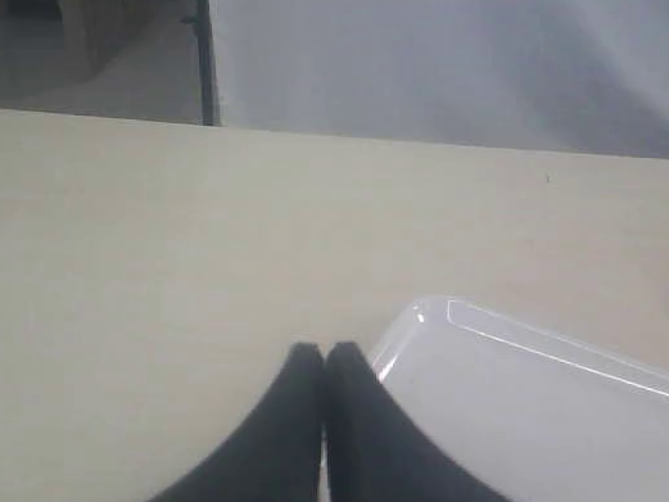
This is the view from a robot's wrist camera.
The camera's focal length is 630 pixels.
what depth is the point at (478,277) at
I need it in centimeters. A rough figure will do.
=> 47
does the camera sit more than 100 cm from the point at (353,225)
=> no
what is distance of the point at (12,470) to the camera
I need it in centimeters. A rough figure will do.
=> 31
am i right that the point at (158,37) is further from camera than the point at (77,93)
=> yes
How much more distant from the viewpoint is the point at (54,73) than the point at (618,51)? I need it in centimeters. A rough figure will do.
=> 157
